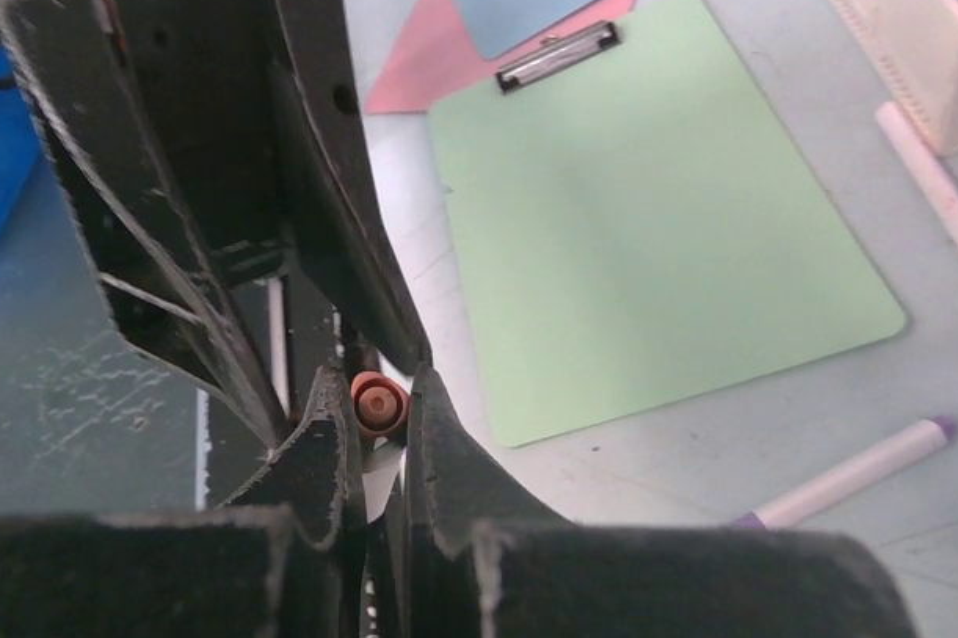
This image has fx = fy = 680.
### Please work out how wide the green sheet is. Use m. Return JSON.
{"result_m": 0.217}

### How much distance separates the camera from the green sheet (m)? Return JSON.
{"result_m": 0.397}

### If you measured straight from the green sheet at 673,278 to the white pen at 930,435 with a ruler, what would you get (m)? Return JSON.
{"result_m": 0.144}

